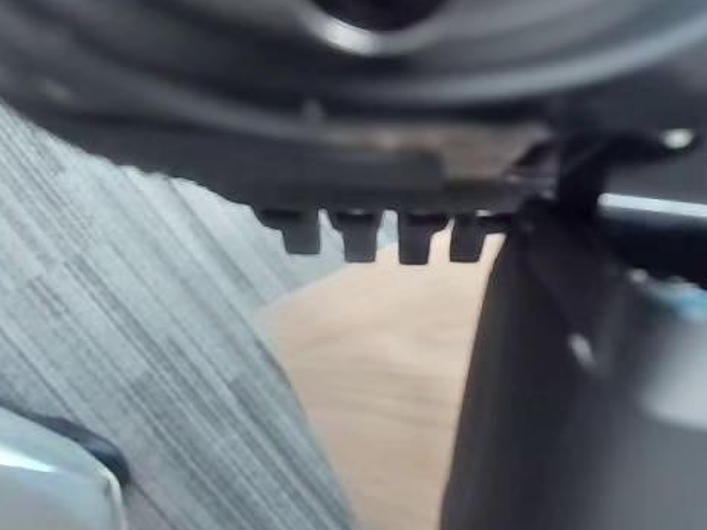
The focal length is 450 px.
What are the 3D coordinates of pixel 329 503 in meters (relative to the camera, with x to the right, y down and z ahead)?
(-0.031, 0.333, 0.646)

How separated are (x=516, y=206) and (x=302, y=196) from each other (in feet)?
0.11

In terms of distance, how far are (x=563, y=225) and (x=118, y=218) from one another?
62.5 cm

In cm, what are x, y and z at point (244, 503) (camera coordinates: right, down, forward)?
(-13.6, 30.1, 60.0)

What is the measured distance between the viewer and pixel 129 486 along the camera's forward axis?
55.2 cm

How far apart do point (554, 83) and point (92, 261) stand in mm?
620

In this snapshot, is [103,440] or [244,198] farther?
[103,440]

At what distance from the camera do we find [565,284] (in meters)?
0.05

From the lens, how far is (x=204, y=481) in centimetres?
58.5

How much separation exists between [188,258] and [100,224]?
0.10 metres

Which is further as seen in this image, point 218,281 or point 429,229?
point 218,281

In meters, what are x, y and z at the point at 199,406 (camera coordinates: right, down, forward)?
(-0.189, 0.177, 0.597)

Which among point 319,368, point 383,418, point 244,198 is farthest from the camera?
point 319,368

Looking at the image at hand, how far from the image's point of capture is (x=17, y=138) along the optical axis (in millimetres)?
564

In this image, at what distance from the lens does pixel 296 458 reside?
0.64m

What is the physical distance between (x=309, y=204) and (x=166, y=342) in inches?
22.50

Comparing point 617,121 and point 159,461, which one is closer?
point 617,121

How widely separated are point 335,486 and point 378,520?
77 mm

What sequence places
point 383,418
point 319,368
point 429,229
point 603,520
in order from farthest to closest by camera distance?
point 319,368, point 383,418, point 429,229, point 603,520

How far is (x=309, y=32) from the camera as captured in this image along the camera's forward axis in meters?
0.05

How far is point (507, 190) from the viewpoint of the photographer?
0.06 metres

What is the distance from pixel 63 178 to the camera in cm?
57.7

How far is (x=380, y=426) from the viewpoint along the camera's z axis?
497mm
